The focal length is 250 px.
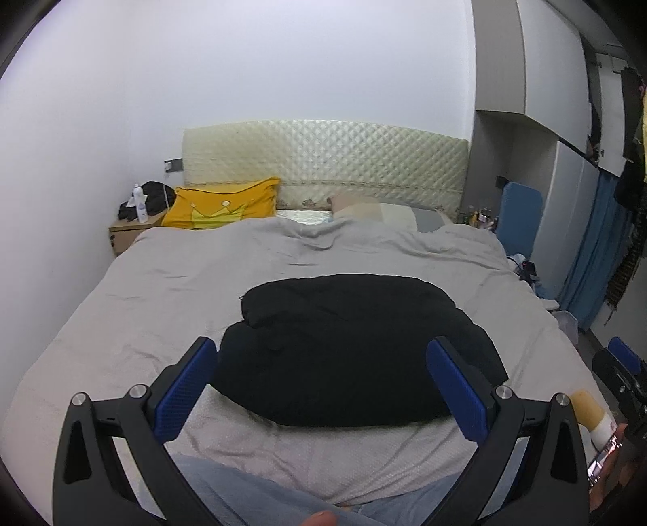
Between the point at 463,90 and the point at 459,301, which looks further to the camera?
the point at 463,90

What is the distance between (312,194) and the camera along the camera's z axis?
1.327 metres

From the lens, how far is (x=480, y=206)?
1.379m

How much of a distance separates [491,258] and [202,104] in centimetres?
169.8

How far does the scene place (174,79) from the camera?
98.0cm

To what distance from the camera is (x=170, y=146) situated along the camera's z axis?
47.67 inches

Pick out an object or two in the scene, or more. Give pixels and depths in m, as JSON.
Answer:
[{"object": "yellow pillow", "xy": [225, 204], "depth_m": 1.145}, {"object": "bed", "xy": [162, 283], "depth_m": 0.677}, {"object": "black garment", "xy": [348, 348], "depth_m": 0.366}]

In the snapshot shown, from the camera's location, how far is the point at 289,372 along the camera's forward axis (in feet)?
1.135

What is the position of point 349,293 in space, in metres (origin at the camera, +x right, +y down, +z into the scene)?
(0.057, 0.053, 0.471)

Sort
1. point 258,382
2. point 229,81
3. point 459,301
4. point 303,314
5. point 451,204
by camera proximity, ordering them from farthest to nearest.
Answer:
point 451,204 → point 229,81 → point 459,301 → point 303,314 → point 258,382

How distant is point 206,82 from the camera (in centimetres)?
103.0

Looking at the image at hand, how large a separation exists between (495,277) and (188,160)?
162.0 centimetres

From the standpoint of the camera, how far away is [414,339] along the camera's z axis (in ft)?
1.250

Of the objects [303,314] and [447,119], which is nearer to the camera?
[303,314]

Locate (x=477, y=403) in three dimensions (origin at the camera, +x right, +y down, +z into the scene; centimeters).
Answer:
(5.2, 4.6, 6.0)

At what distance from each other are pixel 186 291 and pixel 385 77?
1.418 metres

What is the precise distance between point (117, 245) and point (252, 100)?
3.694 ft

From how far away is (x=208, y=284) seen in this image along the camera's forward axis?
68.9 cm
